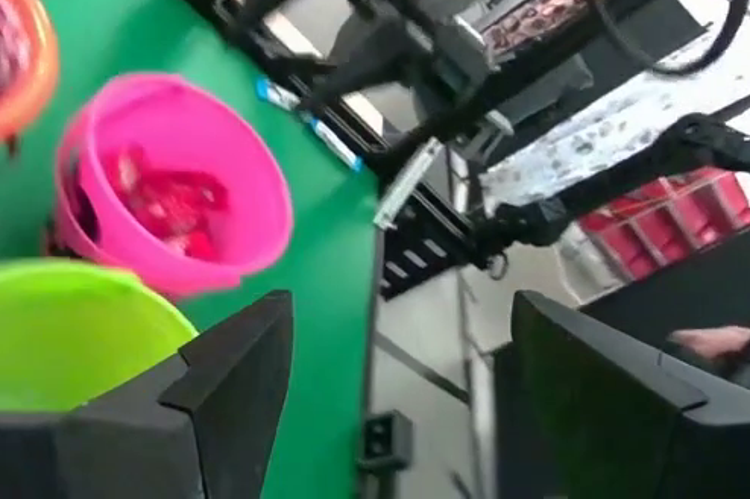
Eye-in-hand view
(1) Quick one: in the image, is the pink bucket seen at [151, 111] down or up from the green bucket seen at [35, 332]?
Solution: up
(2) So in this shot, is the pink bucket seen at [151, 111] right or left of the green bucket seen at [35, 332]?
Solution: right
